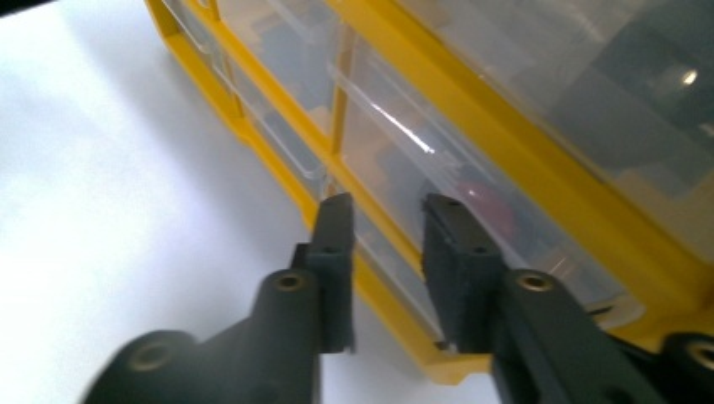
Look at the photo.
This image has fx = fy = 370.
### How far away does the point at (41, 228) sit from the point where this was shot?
approximately 27.7 centimetres

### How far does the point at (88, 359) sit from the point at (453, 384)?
approximately 24.0 centimetres

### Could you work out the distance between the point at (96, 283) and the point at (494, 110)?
approximately 29.4 centimetres

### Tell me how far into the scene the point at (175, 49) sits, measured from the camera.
approximately 33.9 centimetres

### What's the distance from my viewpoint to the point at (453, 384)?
approximately 22.2 centimetres

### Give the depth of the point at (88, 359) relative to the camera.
approximately 24.3 centimetres

